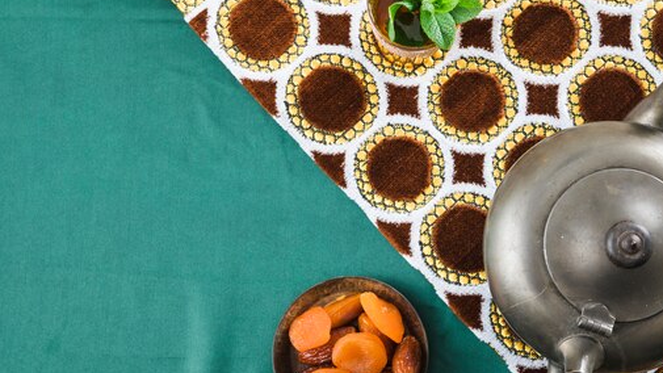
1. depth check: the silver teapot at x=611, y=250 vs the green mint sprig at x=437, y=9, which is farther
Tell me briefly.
Looks like the green mint sprig.
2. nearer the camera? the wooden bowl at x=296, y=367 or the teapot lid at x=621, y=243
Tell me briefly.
Looks like the teapot lid.
